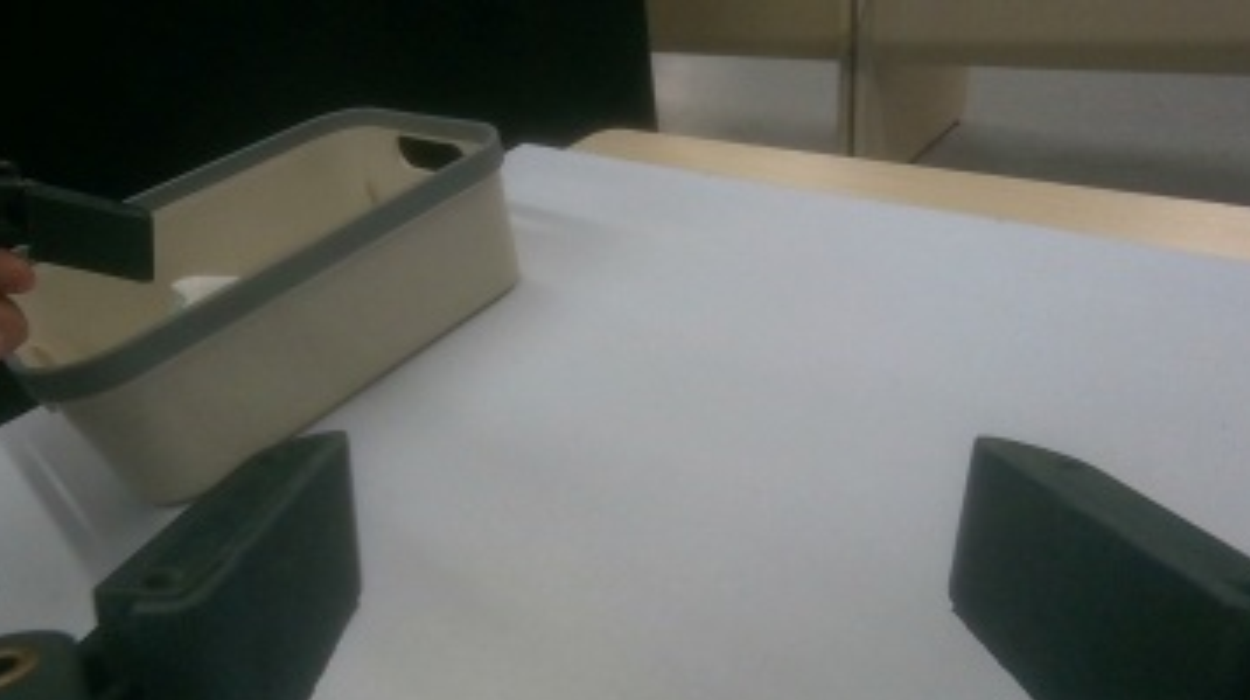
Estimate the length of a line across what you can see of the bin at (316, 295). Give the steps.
Physical size ≈ 26.2 cm
Edges: (66, 415), (494, 129)
Apparent size = √((494 - 66)² + (415 - 129)²) = 515 px
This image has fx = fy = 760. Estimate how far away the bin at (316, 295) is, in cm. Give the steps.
Distance from the camera = focal length · physical size / apparent size = 760 · 26.2 / 515 = 38.7 cm
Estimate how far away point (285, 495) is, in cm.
6.2
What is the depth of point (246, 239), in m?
0.513
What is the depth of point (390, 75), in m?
1.091
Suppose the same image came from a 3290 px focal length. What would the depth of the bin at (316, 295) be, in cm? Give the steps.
Distance from the camera = focal length · physical size / apparent size = 3290 · 26.2 / 515 = 167.4 cm
